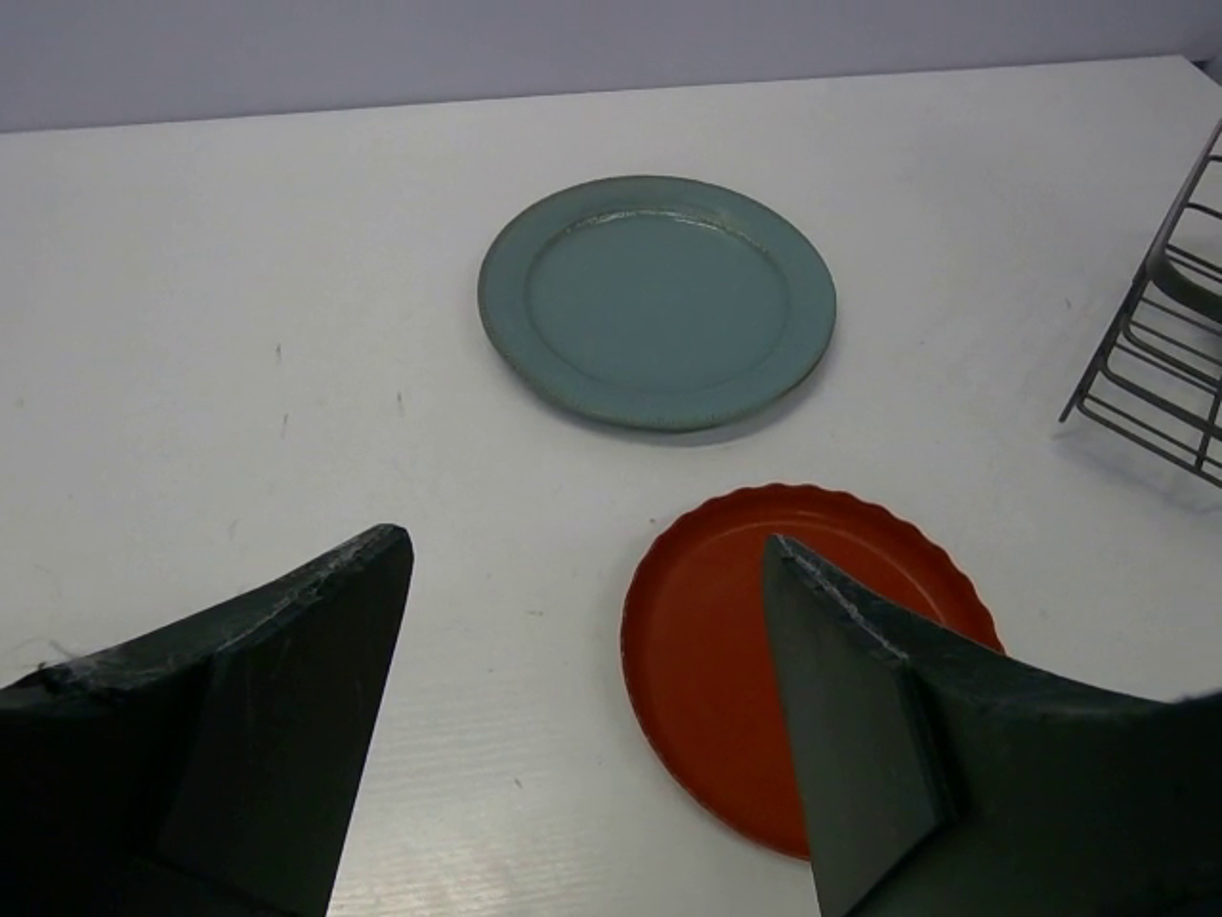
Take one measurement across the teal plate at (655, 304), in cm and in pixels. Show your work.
Actual span ~ 21.4 cm
Edge pixels: (481, 289), (833, 316)
Apparent span = sqrt((833 - 481)**2 + (316 - 289)**2) = 353 px
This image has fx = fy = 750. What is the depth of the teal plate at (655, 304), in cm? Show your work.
Depth = focal length * actual span / apparent span = 750 * 21.4 / 353 = 45.5 cm
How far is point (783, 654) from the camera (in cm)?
13.0
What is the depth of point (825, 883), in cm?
10.4
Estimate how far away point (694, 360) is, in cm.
44.1
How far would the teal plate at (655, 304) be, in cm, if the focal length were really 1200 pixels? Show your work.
Depth = focal length * actual span / apparent span = 1200 * 21.4 / 353 = 72.7 cm
